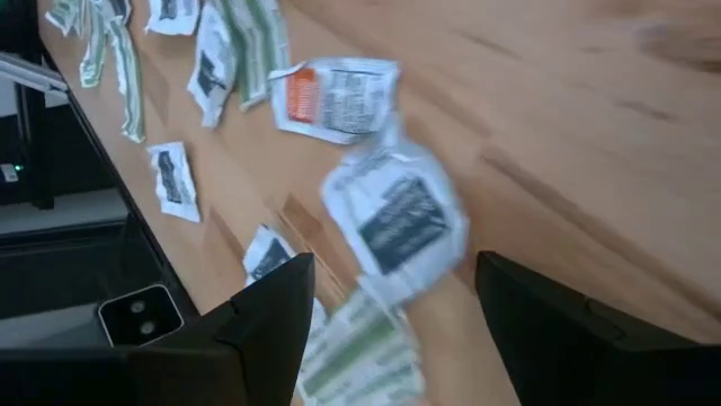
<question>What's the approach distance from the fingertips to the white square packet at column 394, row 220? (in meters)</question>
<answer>Roughly 0.01 m.</answer>
